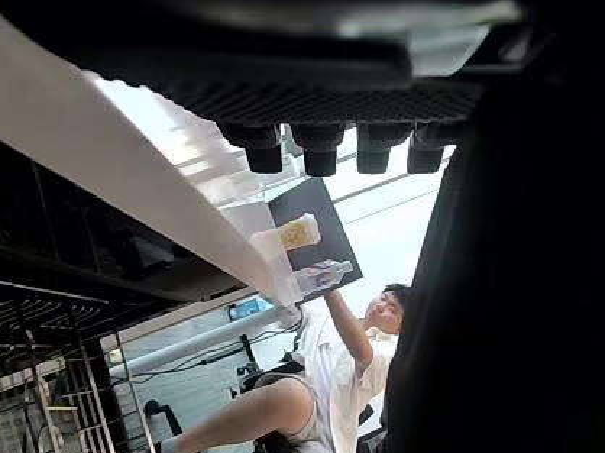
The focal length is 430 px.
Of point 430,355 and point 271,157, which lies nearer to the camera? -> point 430,355
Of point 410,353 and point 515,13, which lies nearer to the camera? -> point 515,13
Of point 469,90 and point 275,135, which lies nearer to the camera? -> point 469,90
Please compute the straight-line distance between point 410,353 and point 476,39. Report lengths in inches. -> 1.8
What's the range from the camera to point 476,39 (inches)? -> 2.0
